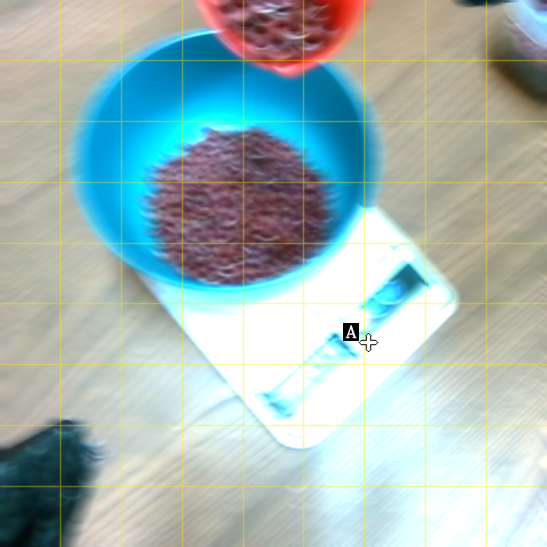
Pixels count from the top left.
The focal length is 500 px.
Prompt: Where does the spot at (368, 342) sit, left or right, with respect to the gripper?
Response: right

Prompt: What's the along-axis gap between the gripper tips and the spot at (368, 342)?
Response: 8.3 inches

